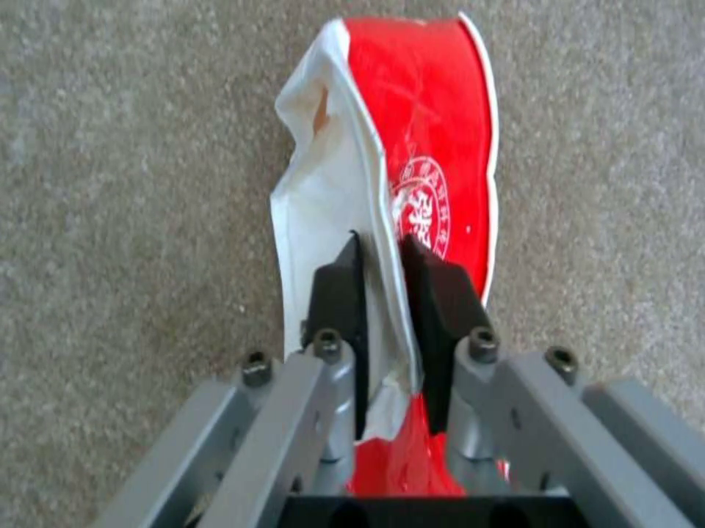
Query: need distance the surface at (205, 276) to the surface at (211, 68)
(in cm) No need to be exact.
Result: around 7 cm
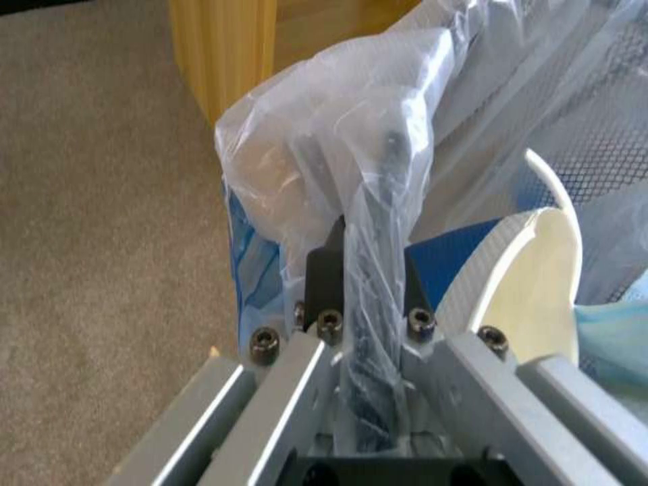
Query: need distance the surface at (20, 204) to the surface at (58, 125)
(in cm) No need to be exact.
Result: around 15 cm
